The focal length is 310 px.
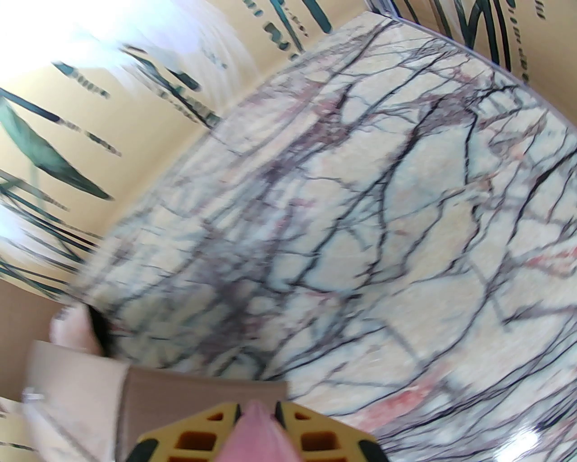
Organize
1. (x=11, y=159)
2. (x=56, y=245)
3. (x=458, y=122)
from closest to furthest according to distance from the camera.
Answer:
(x=458, y=122) < (x=11, y=159) < (x=56, y=245)

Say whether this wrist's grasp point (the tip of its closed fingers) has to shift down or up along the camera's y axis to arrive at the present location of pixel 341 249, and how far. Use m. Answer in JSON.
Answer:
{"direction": "up", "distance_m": 0.035}

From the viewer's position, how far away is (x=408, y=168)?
0.837ft

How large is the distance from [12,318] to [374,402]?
545 mm

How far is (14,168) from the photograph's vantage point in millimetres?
446

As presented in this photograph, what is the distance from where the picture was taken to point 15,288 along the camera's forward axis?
1.332 feet

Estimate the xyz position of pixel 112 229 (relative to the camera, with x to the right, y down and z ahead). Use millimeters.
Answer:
(-320, -9, 607)

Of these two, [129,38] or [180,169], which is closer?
[129,38]

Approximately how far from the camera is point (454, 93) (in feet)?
0.80

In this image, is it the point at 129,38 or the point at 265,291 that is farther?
the point at 129,38

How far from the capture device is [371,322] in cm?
22.6

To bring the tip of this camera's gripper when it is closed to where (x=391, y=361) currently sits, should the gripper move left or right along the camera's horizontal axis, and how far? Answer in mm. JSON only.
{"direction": "right", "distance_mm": 100}

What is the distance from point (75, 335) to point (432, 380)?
0.47 meters

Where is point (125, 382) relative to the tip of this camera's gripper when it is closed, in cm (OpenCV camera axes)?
(-7.1, 2.8, 4.0)

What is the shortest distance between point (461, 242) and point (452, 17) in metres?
0.35

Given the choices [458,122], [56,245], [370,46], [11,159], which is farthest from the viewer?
[56,245]

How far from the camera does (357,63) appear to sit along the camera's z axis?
1.156 ft

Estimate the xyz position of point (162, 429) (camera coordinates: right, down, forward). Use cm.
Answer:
(-2.5, 5.1, 6.3)

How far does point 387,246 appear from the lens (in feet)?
0.80

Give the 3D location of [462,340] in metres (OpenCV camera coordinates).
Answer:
(0.150, 0.079, 0.173)

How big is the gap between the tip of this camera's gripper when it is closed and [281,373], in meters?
0.18

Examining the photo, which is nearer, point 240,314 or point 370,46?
point 240,314

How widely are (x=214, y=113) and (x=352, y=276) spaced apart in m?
0.41

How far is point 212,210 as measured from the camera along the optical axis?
0.41m

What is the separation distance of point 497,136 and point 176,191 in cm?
46.4

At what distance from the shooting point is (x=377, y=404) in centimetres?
19.2

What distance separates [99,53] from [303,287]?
1.528 ft
